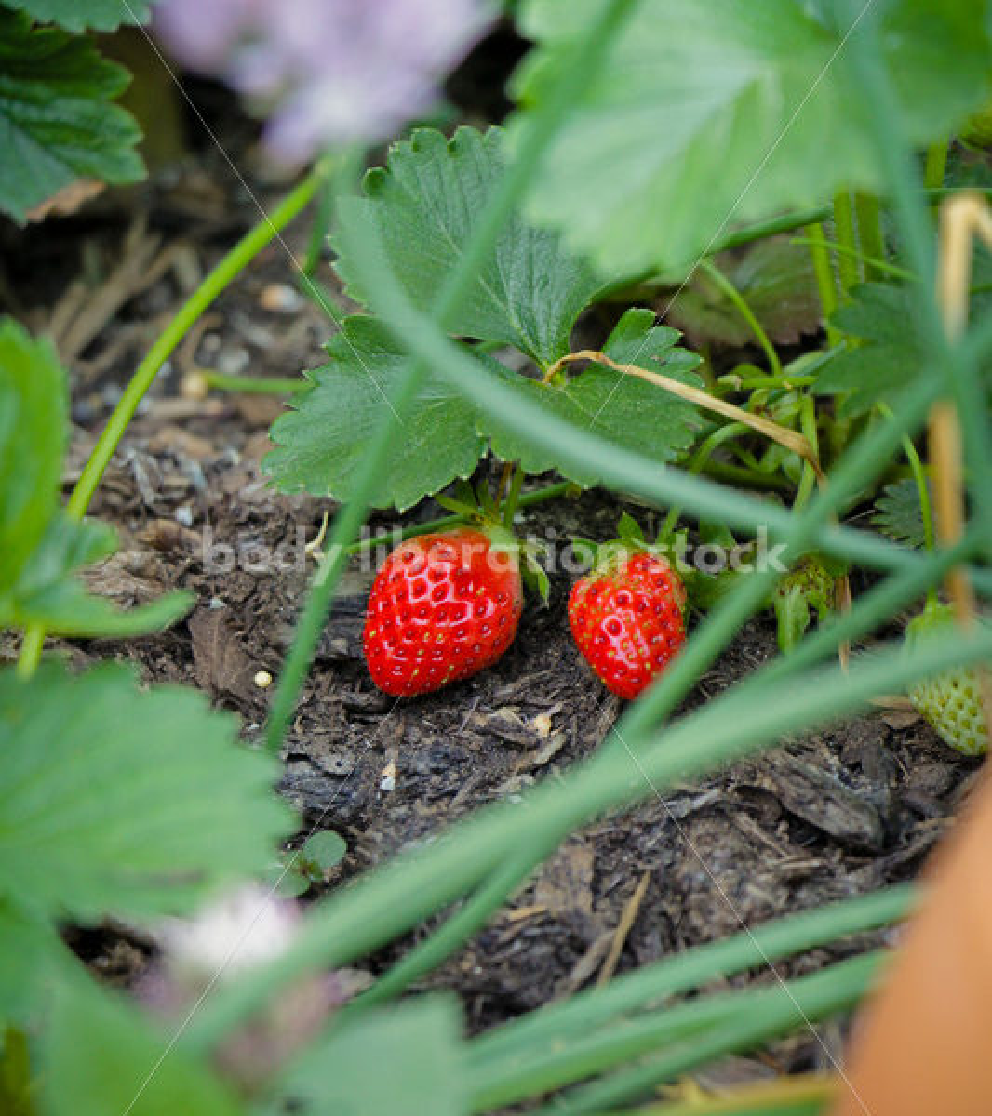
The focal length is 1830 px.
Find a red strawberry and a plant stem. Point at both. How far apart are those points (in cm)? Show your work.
Red strawberry: pixel (442, 609), depth ≈ 29.4 cm
Plant stem: pixel (159, 358), depth ≈ 31.3 cm
Offset in the image plane ≈ 6.5 cm
Depth offset = 31.3 − 29.4 = 1.9 cm
Distance = √(offset in the image plane² + depth offset²) = √(6.5² + 1.9²) = 6.8 cm
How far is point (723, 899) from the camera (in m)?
0.266
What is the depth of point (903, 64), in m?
0.236
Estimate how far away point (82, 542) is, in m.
0.227
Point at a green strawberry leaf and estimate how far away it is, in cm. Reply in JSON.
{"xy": [443, 231], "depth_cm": 30.6}
